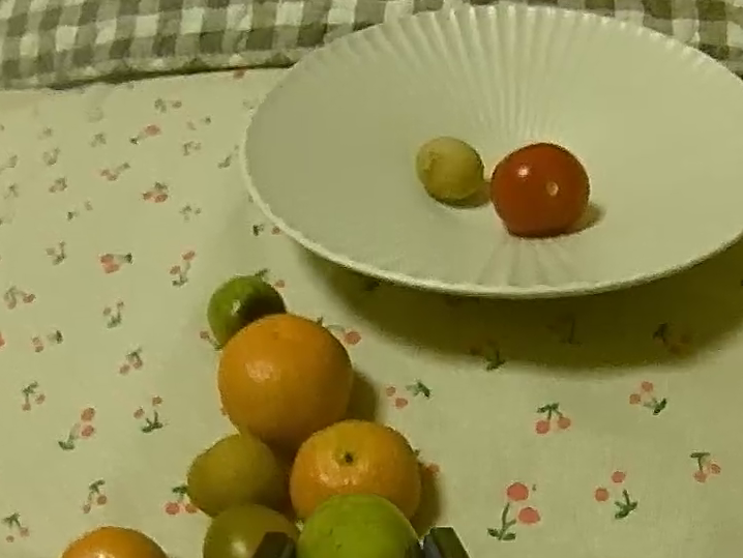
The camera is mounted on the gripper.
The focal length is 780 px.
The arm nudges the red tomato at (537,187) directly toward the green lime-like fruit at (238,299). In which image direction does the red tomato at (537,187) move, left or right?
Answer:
left
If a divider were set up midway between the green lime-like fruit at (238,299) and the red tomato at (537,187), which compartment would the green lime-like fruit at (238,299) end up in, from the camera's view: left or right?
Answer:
left
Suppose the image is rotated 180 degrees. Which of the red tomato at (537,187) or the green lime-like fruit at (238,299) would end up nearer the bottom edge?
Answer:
the red tomato
